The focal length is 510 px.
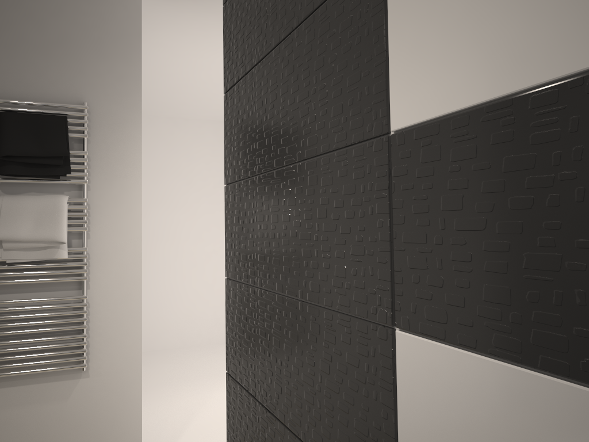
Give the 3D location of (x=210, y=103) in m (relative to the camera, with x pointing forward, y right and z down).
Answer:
(5.08, -0.84, -1.00)

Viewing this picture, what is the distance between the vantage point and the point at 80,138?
2.49 m

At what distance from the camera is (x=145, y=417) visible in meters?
3.50

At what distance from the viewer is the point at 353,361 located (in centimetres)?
83

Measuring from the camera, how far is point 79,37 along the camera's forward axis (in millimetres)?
2512

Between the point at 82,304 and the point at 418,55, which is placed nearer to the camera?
the point at 418,55

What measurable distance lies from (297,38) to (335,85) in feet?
0.71

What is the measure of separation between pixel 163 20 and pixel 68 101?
2.92 feet

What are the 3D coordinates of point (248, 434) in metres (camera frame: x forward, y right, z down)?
(1.33, -0.12, 0.60)

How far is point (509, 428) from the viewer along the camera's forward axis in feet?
1.75

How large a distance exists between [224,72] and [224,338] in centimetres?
466

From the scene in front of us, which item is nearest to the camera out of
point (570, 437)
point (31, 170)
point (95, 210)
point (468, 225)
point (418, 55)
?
point (570, 437)

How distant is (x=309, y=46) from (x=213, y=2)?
6.75 feet

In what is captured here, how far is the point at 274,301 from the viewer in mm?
1166

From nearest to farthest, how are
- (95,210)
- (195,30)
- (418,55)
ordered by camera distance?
1. (418,55)
2. (95,210)
3. (195,30)

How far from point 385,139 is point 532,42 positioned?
0.27m

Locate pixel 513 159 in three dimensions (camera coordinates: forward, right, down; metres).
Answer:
(0.53, 0.23, -0.05)

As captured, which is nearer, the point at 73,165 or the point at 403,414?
the point at 403,414

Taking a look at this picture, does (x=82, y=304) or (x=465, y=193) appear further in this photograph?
(x=82, y=304)

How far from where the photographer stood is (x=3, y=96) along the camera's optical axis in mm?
2370

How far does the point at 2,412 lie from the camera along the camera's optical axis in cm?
230

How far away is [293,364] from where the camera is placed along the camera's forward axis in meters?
1.06

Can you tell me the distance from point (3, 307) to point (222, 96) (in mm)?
2961
